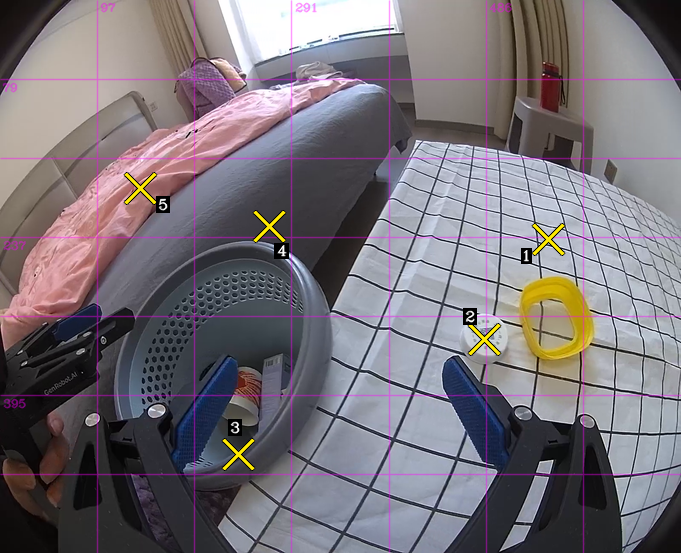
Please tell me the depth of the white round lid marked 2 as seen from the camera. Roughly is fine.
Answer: From the lens, the white round lid marked 2 is about 173 millimetres away.
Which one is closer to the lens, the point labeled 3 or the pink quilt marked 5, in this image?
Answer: Of the two, the point labeled 3 and the pink quilt marked 5, the one nearest the camera is the point labeled 3.
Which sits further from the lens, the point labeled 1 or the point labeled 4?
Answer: Between the point labeled 4 and the point labeled 1, the object deeper in the scene is the point labeled 4.
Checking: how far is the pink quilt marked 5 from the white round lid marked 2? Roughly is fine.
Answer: The direct distance between the pink quilt marked 5 and the white round lid marked 2 works out to 599 millimetres.
